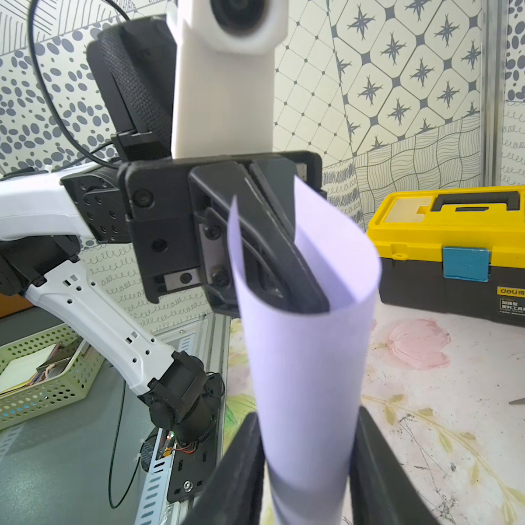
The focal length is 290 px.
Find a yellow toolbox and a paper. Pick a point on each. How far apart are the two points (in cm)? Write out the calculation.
Yellow toolbox: at (506, 254), depth ≈ 42.9 cm
Paper: at (19, 370), depth ≈ 73.2 cm
Gap in the image plane ≈ 104.0 cm
Depth gap = 73.2 - 42.9 = 30.3 cm
Straight-line distance = sqrt(gap in the image plane^2 + depth gap^2) = sqrt(104.0^2 + 30.3^2) = 108.3 cm
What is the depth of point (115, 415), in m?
0.593
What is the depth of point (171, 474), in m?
0.460
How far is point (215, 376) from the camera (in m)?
0.592
